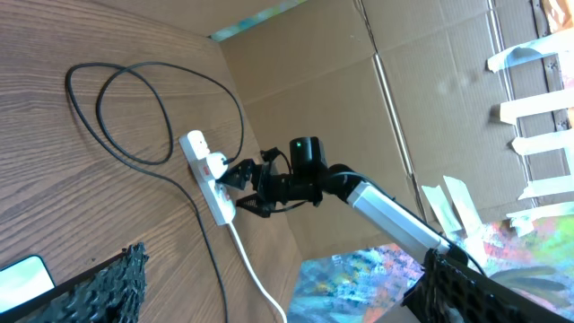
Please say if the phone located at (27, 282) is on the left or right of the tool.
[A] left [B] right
[A] left
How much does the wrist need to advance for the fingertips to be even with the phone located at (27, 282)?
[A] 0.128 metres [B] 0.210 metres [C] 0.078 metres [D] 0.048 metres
[A] 0.128 metres
